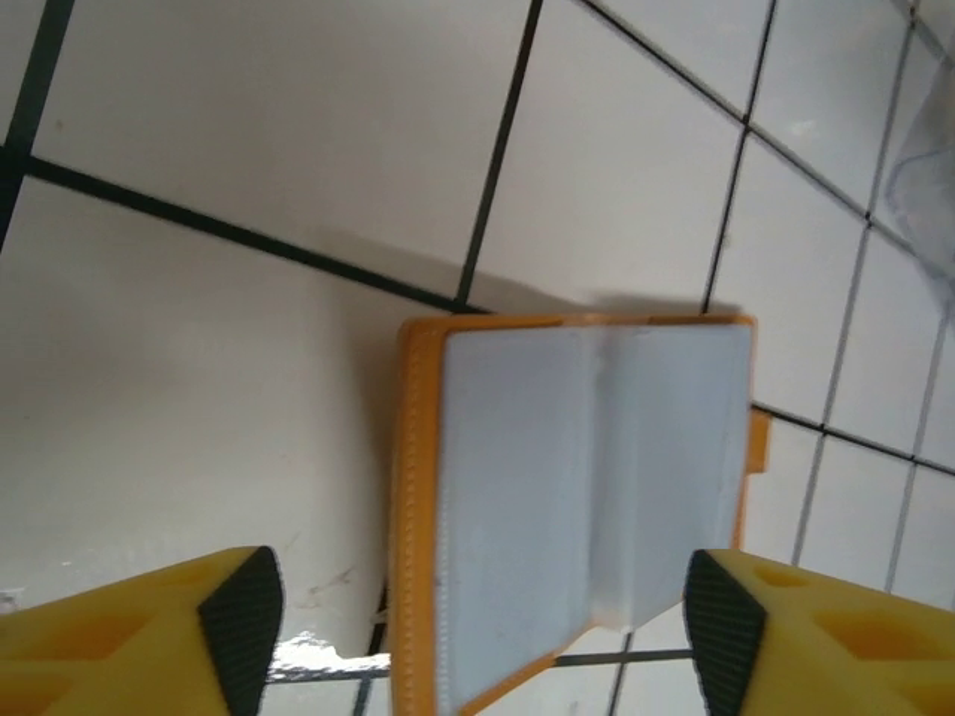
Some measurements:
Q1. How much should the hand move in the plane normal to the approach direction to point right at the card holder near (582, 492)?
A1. 3.1 cm right; 4.3 cm down

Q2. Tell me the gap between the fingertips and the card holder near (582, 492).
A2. 9.1 cm

